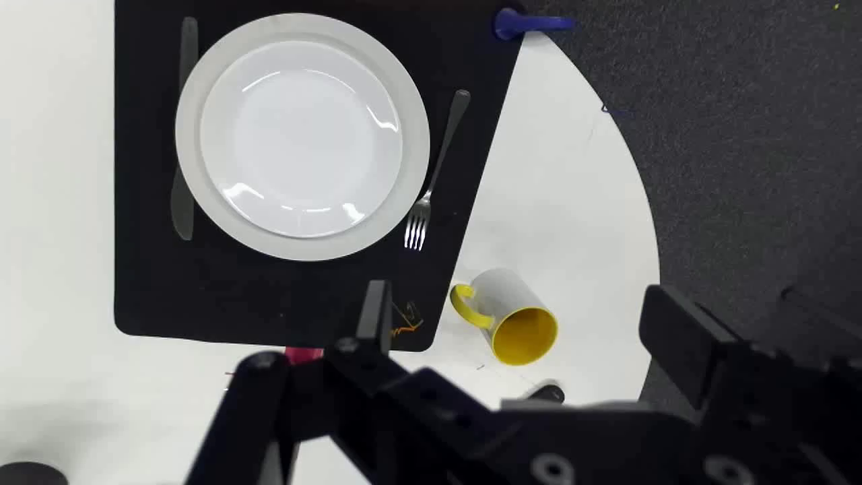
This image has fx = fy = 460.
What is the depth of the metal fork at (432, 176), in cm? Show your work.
Physical size ~ 18.7 cm
Edges: (409, 248), (460, 89)
Apparent size = sqrt((460 - 409)**2 + (248 - 89)**2) = 167 px
Distance from the camera = focal length * physical size / apparent size = 460 * 18.7 / 167 = 51.5 cm
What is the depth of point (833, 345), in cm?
211.8
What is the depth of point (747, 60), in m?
1.42
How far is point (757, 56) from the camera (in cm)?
141.9
